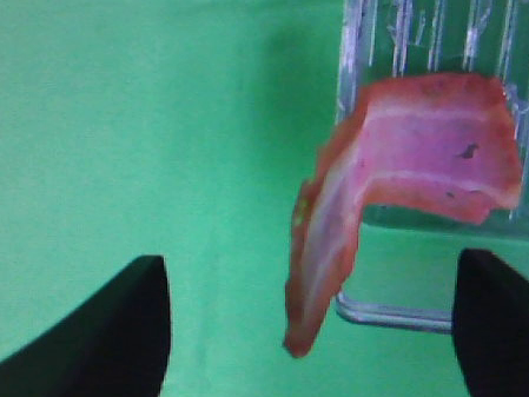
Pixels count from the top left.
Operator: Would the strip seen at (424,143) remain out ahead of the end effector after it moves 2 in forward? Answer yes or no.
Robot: Yes
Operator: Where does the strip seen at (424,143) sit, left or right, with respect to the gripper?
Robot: right
